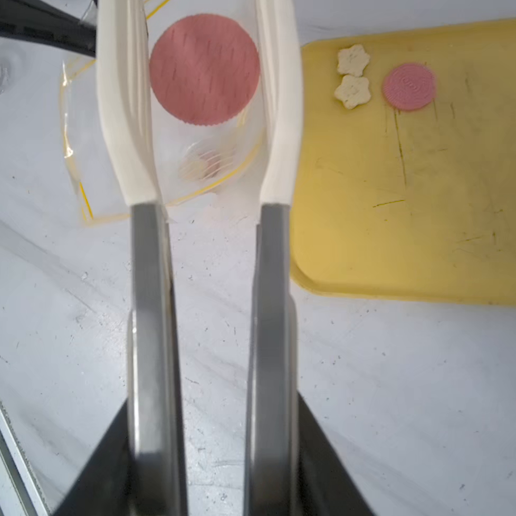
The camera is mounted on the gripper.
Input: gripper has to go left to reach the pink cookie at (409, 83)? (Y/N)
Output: N.
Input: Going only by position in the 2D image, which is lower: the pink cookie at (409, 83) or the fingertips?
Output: The fingertips.
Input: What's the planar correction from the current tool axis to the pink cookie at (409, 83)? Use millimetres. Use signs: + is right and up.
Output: 173, 39
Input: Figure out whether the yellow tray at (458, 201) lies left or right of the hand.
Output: right
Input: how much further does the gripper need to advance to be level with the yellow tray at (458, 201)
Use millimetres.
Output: 200
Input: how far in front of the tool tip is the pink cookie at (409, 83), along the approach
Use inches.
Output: 10.7
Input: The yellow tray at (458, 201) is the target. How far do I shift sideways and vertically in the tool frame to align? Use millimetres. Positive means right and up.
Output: 197, -37
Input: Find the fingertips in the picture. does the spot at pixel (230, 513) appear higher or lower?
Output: Lower.
